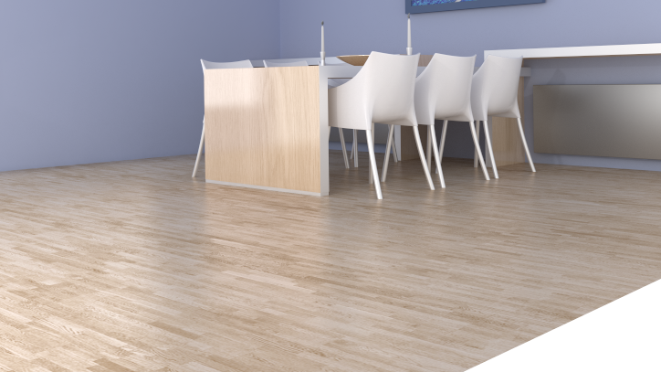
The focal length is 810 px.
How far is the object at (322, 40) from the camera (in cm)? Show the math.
Edges: (323, 21), (322, 65)
True size ≈ 31.6 cm
Size in the image = √((323 − 322)² + (65 − 21)²) = 44 px
Depth = focal length × true size / size in the image = 810 × 31.6 / 44 = 581.7 cm
